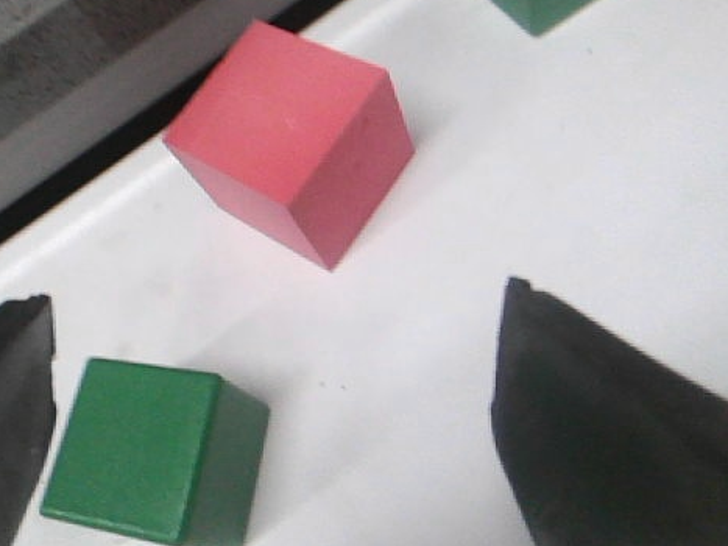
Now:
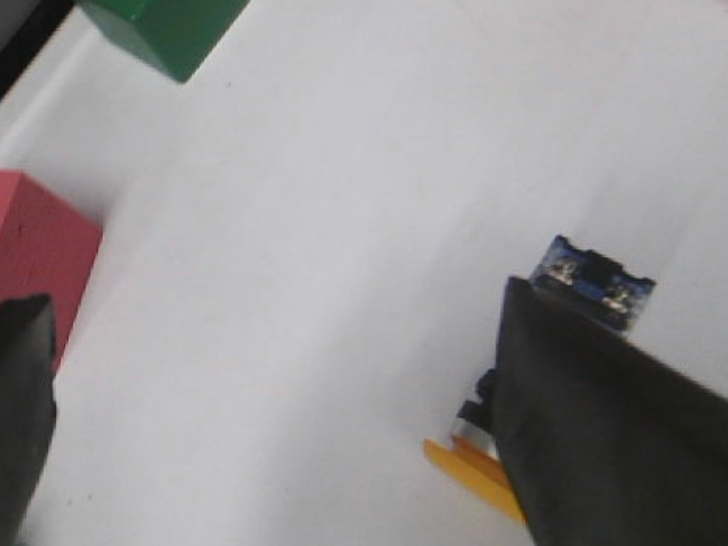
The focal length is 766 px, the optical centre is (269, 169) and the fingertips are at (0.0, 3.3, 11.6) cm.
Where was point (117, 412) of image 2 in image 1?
[390, 323]
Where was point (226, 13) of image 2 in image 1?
out of view
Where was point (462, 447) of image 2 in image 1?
out of view
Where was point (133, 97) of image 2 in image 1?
[475, 37]
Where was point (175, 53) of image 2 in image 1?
[544, 6]
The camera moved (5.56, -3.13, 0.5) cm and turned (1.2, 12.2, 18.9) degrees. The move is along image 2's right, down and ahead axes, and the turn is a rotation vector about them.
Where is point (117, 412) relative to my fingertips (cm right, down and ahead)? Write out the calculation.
Same point in image 1: (390, 323)
Lens distortion: small
Without the rotation = (390, 323) rotated by (-1.2, -12.2, -18.9) degrees = (274, 316)
Parallax in x = 274 - 117 = 157 px
Pixels from centre = 274 - 269 = 5 px
Depth = (focal length × move right - pixels from centre × move ahead) / parallax = (766 × 5.56 - 5 × 0.5) / 157 = (4258.96 - 2.5) / 157 = 4256.46 / 157 = 27.1 cm
Right of the camera = (x - centre x) × depth / focal length = (117 - 269) × 27.1 / 766 = -5.4 cm
Down from the camera = (y - centre y) × depth / focal length = (412 - 169) × 27.1 / 766 = 8.6 cm
From the fingertips = (right, down, depth) - fingertips = (-5.4, 8.6, 27.1) - (0.0, 3.3, 11.6) = (-5.4, 5.3, 15.5) cm
Between the fingers? no
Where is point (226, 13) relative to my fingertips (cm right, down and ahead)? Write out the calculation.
Same point in image 1: out of view, so can't triangulate
Estimated depth ≈ 32.5 cm
Right of the camera = (x - centre x) × depth / focal length = (226 - 269) × 32.5 / 766 = -1.8 cm
Down from the camera = (y - centre y) × depth / focal length = (13 - 169) × 32.5 / 766 = -6.6 cm
From the fingertips = (right, down, depth) - fingertips = (-1.8, -6.6, 32.5) - (0.0, 3.3, 11.6) = (-1.8, -9.9, 20.9) cm
Between the fingers? no
